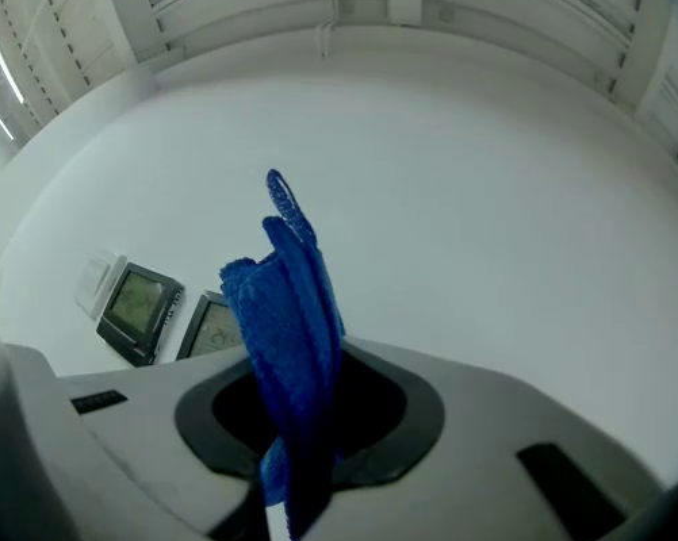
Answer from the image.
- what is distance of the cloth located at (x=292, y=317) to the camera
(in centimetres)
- ~7.5 centimetres.
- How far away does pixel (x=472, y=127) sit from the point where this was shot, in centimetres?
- ~26.7 centimetres.
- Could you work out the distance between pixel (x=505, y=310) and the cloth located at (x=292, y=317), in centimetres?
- ~15.8 centimetres.
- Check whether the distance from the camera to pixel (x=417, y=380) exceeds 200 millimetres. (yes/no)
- No.
